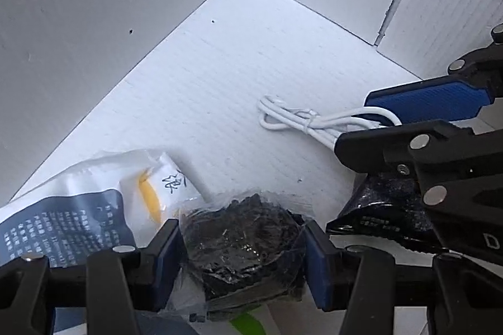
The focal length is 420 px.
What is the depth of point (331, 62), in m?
0.233
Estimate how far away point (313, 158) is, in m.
0.207
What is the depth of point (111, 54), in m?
0.203
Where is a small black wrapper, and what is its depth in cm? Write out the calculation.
Pixel: (243, 247)
Edge pixels: (188, 267), (301, 236)
Apparent size = sqrt((301 - 188)^2 + (267 - 236)^2) = 117 px
Actual size ≈ 3.9 cm
Distance = focal length * actual size / apparent size = 420 * 3.9 / 117 = 14.0 cm
